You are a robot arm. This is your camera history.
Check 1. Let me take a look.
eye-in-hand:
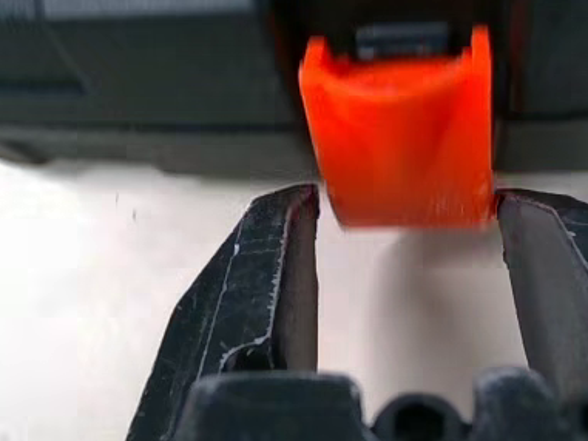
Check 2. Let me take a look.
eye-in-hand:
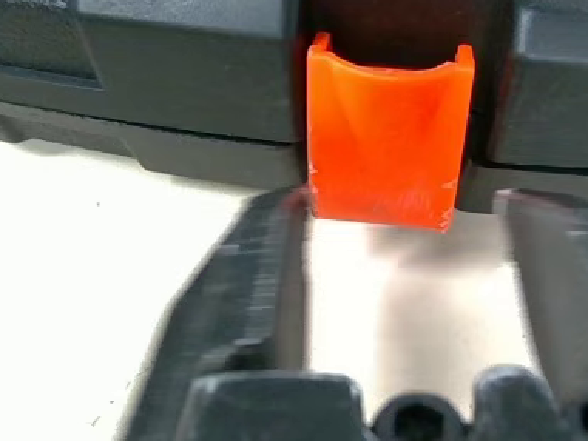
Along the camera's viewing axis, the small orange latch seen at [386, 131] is 10.0 centimetres out.
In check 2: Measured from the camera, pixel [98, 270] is 14.4 centimetres away.
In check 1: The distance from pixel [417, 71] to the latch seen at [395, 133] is 1.0 centimetres.
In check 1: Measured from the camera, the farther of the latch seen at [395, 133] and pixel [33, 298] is pixel [33, 298].
